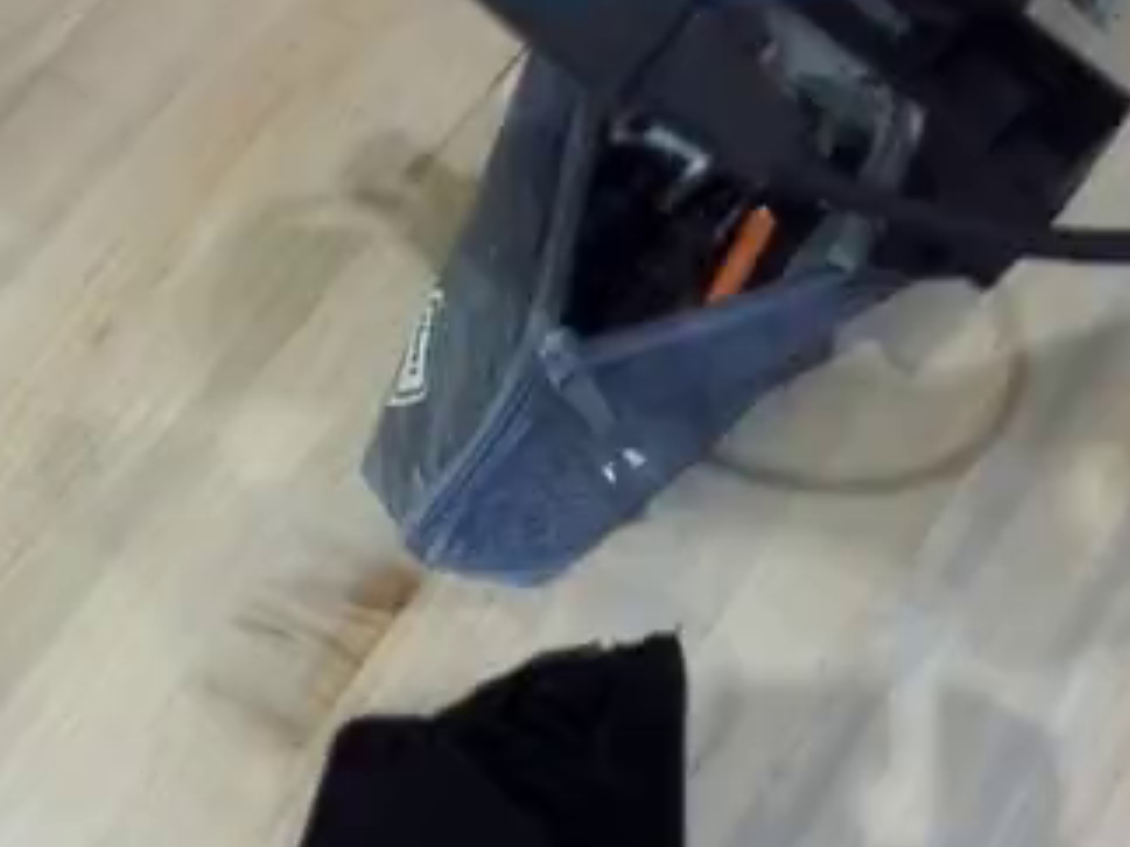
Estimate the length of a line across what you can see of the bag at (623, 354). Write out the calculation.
Physical size: about 13.9 cm
Opposite edges: (511, 582), (694, 212)
Apparent size = sqrt((694 - 511)^2 + (582 - 212)^2) = 413 px
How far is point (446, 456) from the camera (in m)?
0.38
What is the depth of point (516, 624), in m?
0.44
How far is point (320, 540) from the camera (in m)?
0.44
